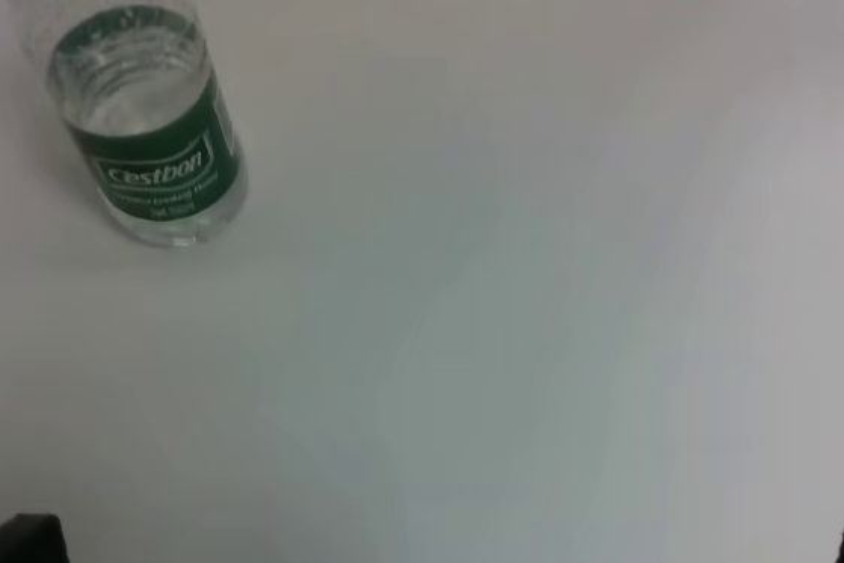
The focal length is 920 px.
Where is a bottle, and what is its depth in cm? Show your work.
Position in the image: (148, 136)
Endpoints: (70, 132), (218, 85)
Size in pixels = sqrt((218 - 70)^2 + (132 - 85)^2) = 155 px
Real size: about 5.2 cm
Distance from the camera = focal length * real size / size in pixels = 920 * 5.2 / 155 = 30.9 cm
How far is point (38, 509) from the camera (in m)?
0.318
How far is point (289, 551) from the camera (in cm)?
31.6
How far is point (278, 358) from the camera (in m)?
0.350
